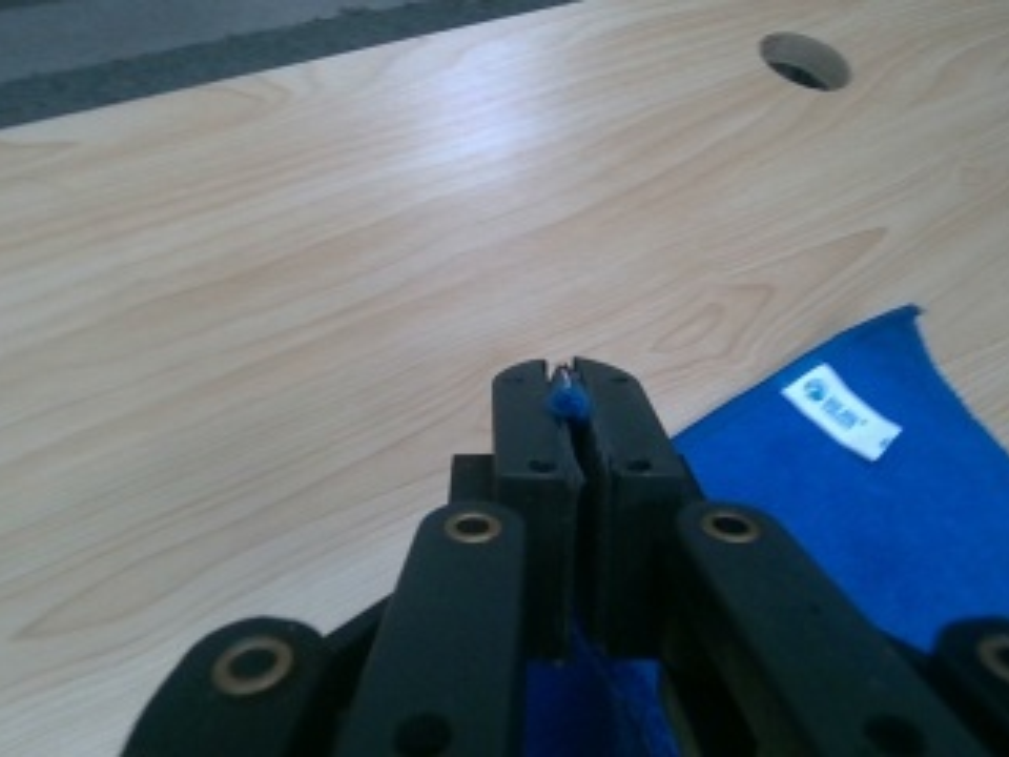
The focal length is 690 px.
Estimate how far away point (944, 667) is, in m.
0.056
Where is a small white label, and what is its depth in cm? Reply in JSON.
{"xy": [821, 395], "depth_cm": 22.8}
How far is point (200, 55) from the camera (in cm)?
117.6
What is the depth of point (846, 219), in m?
0.286
